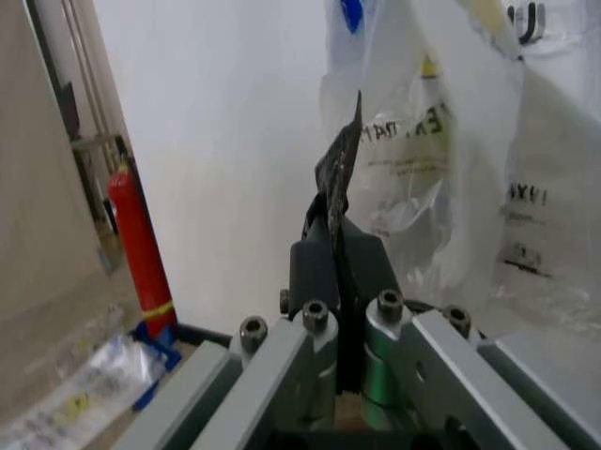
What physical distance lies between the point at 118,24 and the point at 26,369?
0.93 metres

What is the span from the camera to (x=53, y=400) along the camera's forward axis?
33.41 inches

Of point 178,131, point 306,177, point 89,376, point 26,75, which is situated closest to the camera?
point 306,177

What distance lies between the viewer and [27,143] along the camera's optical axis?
1591 mm

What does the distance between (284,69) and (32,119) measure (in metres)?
1.78

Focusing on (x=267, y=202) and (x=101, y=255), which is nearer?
(x=267, y=202)

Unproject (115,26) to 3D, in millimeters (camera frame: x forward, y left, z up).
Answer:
(762, 464, 381)

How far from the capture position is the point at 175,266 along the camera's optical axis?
2.793ft

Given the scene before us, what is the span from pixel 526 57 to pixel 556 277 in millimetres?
171

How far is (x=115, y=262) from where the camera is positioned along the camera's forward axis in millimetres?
2004

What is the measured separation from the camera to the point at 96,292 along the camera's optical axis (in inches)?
61.84

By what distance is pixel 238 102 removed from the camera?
59.3 cm

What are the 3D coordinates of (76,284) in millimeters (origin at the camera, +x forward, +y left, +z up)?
(1769, 1302, -250)

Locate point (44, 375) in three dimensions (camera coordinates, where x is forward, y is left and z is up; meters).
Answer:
(0.966, 0.815, -0.356)

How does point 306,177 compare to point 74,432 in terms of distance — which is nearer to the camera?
point 306,177

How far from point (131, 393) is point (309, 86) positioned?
0.75 meters

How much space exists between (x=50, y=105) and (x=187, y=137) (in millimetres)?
1522

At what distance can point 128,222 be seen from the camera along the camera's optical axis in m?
0.90

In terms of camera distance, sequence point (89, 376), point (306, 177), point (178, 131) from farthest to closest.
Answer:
point (89, 376) → point (178, 131) → point (306, 177)

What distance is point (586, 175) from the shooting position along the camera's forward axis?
10.82 inches

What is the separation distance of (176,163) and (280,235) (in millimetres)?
331

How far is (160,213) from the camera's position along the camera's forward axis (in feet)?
2.75

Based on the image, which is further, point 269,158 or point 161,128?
point 161,128
